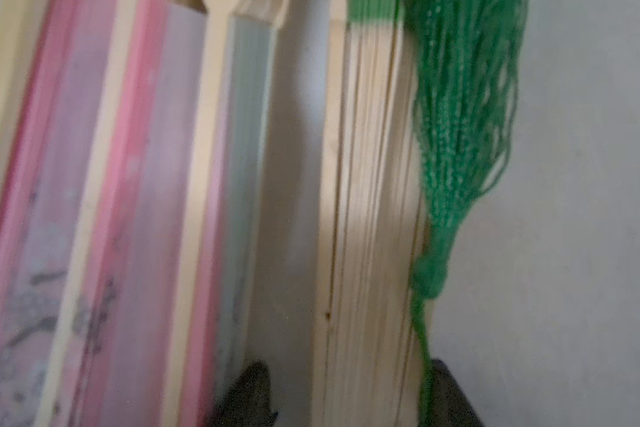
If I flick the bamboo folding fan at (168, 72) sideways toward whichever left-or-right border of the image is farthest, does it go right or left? right
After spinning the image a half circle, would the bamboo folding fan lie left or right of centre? right
